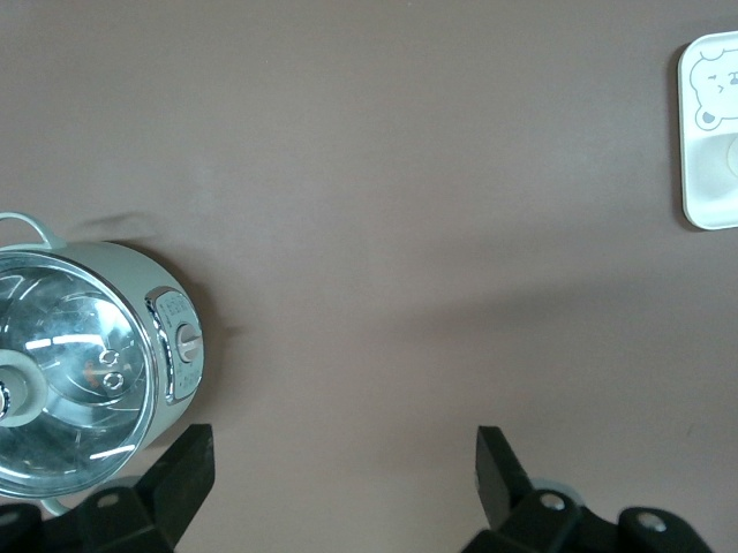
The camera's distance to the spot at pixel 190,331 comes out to 0.475m.
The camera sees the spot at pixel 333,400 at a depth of 0.562m.
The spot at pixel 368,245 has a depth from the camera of 0.541m.
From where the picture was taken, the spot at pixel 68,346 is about 0.496m away.
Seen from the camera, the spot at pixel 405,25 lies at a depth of 0.512m.
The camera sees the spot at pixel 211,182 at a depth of 0.531m.
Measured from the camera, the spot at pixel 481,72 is 0.518m away.
